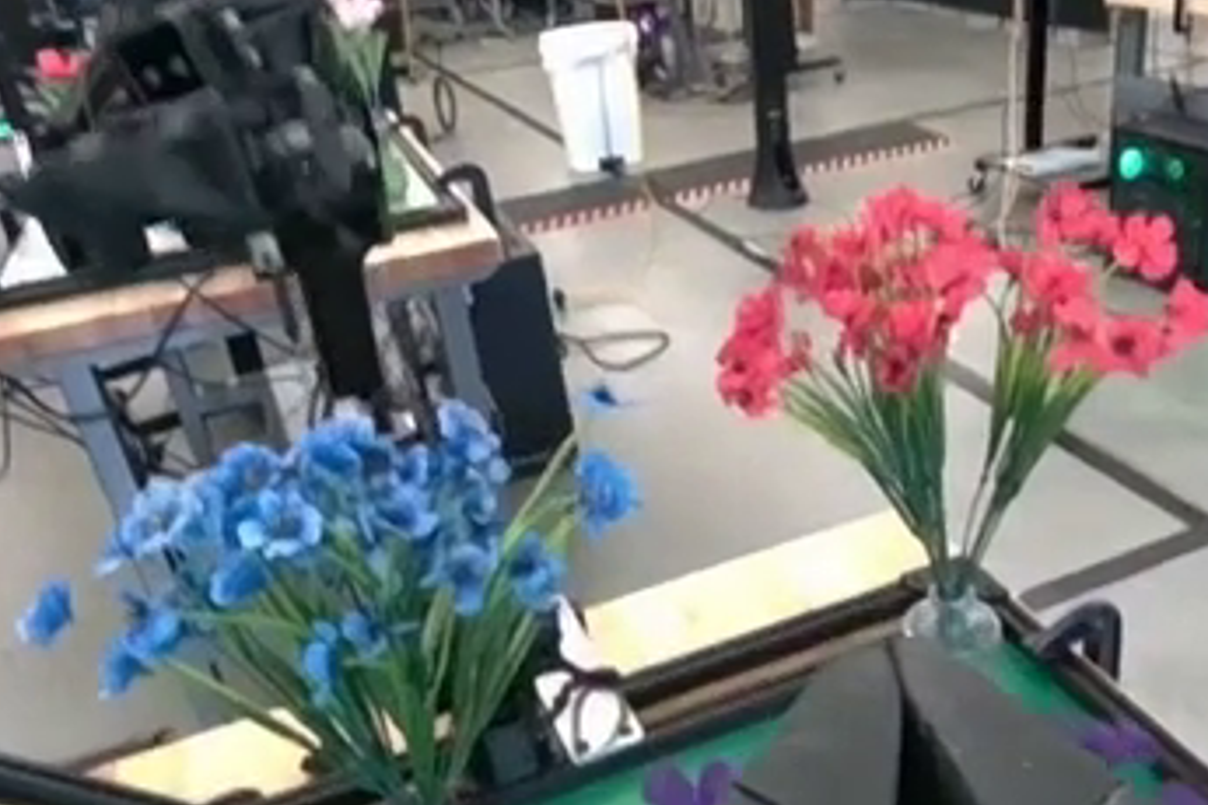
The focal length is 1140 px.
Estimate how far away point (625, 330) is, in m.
3.526
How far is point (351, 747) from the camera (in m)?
0.571
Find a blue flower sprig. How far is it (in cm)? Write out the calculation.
Location: (344, 565)
Edge pixels: (142, 493), (535, 643)
Apparent size = sqrt((535 - 142)^2 + (643 - 493)^2) = 421 px
Real size ≈ 19.3 cm
Depth = focal length * real size / apparent size = 1140 * 19.3 / 421 = 52.3 cm
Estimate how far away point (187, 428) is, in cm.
281.7
